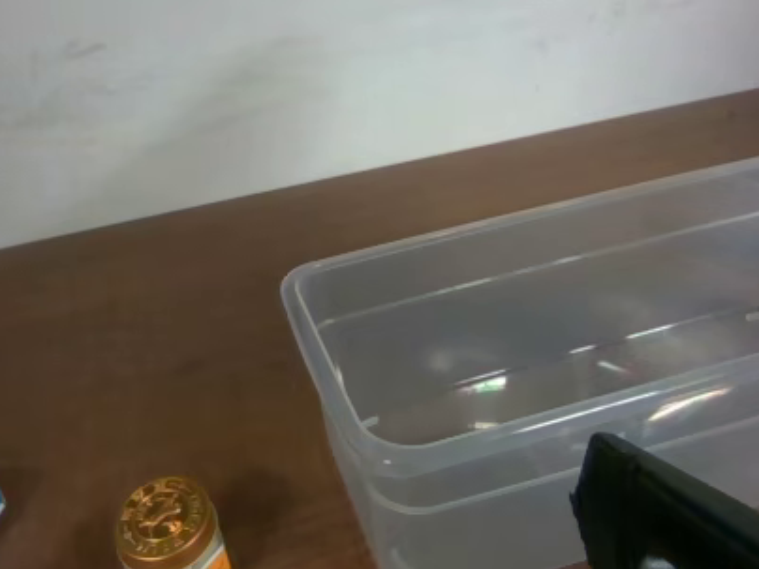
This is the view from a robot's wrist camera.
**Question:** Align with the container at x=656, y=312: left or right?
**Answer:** right

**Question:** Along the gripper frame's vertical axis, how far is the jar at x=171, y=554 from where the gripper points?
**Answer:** down: 12.8 centimetres

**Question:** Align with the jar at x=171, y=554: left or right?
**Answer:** left

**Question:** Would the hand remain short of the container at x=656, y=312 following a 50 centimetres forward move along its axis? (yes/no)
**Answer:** no

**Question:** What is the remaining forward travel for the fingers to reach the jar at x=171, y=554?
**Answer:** 8.3 centimetres

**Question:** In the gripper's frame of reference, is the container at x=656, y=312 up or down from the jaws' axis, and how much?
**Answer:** down: 11.5 centimetres

